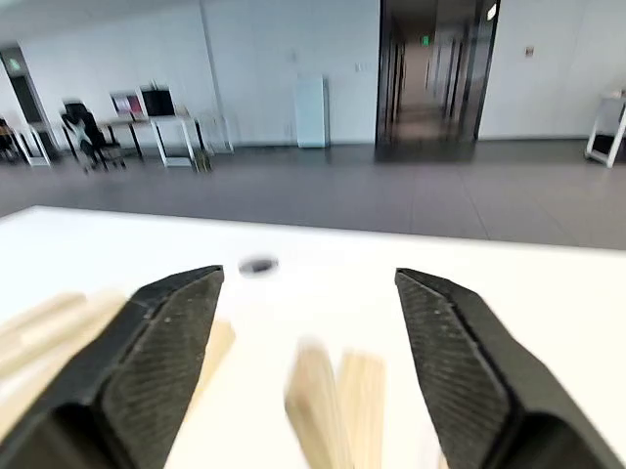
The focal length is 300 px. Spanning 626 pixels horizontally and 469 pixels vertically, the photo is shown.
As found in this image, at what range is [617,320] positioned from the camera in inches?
11.26

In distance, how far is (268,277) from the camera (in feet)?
1.291

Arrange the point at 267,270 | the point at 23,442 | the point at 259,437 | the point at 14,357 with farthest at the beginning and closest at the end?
1. the point at 267,270
2. the point at 14,357
3. the point at 259,437
4. the point at 23,442

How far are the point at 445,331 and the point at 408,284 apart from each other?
0.022 meters

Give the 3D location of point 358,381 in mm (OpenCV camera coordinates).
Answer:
(38, 104, 239)

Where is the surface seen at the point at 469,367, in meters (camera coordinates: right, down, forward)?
(0.032, 0.023, 0.060)

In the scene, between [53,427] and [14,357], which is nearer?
[53,427]

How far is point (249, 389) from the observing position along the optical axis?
0.243 m

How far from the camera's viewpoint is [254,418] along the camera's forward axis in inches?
8.68

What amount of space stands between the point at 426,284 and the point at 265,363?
218 millimetres

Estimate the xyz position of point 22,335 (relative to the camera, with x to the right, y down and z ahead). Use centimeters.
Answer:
(-29.4, 8.5, 29.8)

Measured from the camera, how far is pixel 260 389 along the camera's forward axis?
0.794 ft

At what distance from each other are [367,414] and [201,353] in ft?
0.563

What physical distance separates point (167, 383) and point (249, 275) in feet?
1.109

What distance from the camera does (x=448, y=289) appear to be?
0.074m

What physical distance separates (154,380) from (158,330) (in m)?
0.010

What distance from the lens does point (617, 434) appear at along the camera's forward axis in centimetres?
19.3

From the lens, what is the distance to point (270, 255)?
449 millimetres

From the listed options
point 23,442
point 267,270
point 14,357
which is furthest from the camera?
point 267,270

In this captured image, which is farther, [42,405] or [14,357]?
[14,357]

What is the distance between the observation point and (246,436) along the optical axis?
21.0cm

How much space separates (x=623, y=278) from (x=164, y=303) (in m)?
0.485

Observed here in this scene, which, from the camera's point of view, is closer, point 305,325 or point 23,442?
point 23,442
